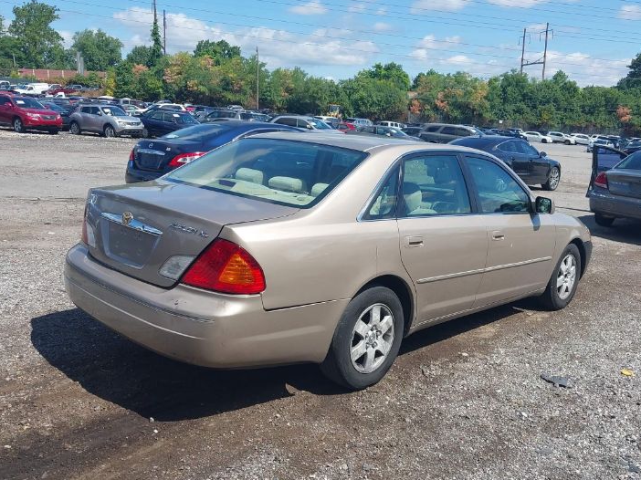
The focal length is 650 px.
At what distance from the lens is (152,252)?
3796mm

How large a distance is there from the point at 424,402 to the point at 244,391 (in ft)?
3.86

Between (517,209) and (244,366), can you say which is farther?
(517,209)

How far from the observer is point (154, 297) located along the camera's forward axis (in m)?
3.68

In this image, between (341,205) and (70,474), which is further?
(341,205)

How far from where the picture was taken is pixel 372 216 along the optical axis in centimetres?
420

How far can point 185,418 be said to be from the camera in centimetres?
383

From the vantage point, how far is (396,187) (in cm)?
448

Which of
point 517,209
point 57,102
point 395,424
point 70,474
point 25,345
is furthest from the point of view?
point 57,102

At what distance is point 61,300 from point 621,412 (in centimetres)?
452

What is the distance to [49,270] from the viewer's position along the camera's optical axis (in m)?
6.61

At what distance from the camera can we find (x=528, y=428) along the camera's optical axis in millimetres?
3976

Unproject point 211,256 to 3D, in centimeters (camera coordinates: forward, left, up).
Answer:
(357, 60, -9)

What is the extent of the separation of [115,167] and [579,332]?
48.1ft

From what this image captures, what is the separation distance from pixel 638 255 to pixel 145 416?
8256mm

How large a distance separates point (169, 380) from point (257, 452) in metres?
1.07

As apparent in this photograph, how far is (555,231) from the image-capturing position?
6038mm

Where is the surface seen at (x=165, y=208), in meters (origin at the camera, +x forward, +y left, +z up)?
(3.85, 0.91, 0.19)

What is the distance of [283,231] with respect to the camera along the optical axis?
12.1 ft

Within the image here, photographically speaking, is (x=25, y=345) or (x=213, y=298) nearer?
(x=213, y=298)

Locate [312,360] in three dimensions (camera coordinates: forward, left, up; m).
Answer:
(3.95, 0.05, -0.73)

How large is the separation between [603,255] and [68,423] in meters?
8.12

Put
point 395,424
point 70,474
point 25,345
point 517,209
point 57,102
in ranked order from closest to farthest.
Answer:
point 70,474 < point 395,424 < point 25,345 < point 517,209 < point 57,102
